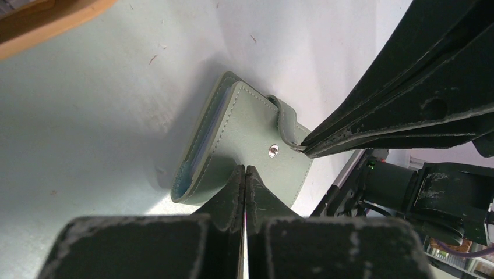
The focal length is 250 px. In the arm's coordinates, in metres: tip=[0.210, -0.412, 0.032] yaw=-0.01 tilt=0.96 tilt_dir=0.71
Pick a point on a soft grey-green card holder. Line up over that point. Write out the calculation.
Soft grey-green card holder: pixel (247, 123)
Spot straight below the gripper: (220, 160)
Error right in the picture: about 0.003 m
Error up in the picture: about 0.028 m
Picture right, in the arm's axes = (cos(yaw), sin(yaw)) = (cos(-0.01), sin(-0.01)) = (1.000, -0.010)
Picture up, in the arm's axes = (-sin(yaw), cos(yaw)) = (0.010, 1.000)
Move = error right * picture right + error up * picture up = 0.003 * (1.000, -0.010) + 0.028 * (0.010, 1.000) = (0.003, 0.028) m
New position = tip + move = (0.210, -0.412) + (0.003, 0.028) = (0.213, -0.384) m
Length of the move = sqrt(0.003^2 + 0.028^2) = 0.028 m
Lined up before moving (within 0.02 m)? 0.028 >= 0.02, so no
